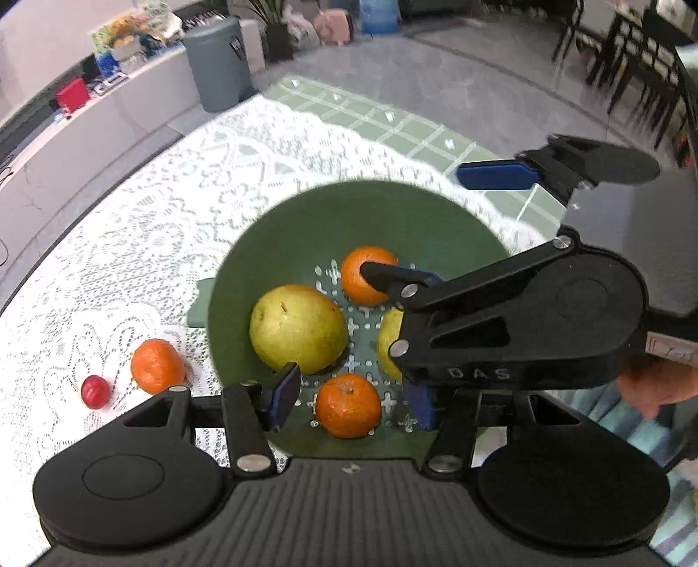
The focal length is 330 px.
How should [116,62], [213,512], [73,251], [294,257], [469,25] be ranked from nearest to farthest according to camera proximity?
[213,512] < [294,257] < [73,251] < [116,62] < [469,25]

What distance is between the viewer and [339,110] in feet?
1.40

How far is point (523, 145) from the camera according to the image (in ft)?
3.50

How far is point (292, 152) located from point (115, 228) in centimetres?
24.8

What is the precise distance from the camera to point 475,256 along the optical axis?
0.23m

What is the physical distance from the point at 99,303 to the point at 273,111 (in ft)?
1.19

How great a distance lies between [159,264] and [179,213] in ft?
0.23

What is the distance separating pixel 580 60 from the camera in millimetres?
1824

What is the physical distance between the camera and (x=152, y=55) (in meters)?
1.00

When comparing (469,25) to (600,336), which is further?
(469,25)

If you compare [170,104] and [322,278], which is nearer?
[322,278]

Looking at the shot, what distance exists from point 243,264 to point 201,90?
1.40m

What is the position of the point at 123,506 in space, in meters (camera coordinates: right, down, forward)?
(-0.040, 0.038, 0.037)

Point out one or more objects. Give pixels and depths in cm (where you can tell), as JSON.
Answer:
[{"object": "green checked cloth", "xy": [392, 117], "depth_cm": 41.4}, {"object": "yellow-green pear", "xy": [298, 327], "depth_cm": 19.9}, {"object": "small red fruit", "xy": [94, 392], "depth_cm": 21.0}, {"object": "white lace cloth", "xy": [174, 196]}, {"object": "green colander bowl", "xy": [392, 209], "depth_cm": 24.6}, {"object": "yellow fruit", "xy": [386, 344]}]

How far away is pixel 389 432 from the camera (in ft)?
0.70

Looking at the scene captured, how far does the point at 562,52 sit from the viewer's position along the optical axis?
1.75m

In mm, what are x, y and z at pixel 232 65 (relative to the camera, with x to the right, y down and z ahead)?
(-486, -935, 1045)

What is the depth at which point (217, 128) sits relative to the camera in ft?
1.37
